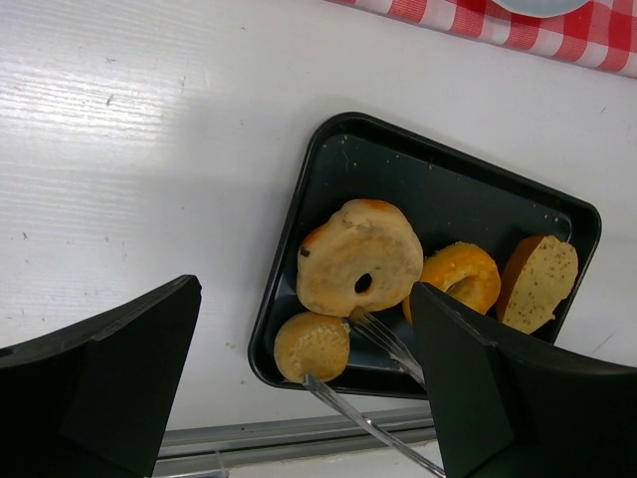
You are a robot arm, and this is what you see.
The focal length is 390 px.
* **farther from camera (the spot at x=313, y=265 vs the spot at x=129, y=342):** the spot at x=313, y=265
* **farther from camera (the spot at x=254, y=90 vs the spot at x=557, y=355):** the spot at x=254, y=90
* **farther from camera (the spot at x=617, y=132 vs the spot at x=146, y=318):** the spot at x=617, y=132
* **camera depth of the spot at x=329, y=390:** 0.353 metres
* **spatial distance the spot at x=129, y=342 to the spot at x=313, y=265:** 0.211 metres
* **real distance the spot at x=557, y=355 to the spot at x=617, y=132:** 0.453 metres
